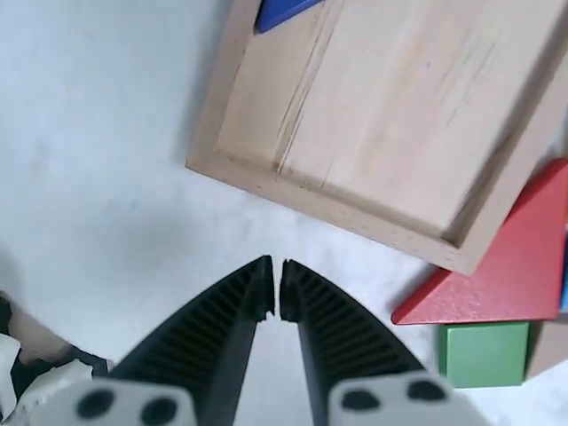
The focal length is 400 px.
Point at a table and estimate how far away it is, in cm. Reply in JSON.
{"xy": [90, 133], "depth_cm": 16.3}
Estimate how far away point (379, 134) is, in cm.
15.9
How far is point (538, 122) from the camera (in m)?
0.151
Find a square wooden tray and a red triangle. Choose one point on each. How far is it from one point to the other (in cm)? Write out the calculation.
Square wooden tray: at (399, 116), depth: about 15.6 cm
Red triangle: at (506, 276), depth: about 16.8 cm
Difference across the image: about 8.0 cm
Depth difference = 16.8 - 15.6 = 1.2 cm
Straight-line distance = sqrt(difference across the image^2 + depth difference^2) = sqrt(8.0^2 + 1.2^2) = 8.1 cm
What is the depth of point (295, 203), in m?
0.164
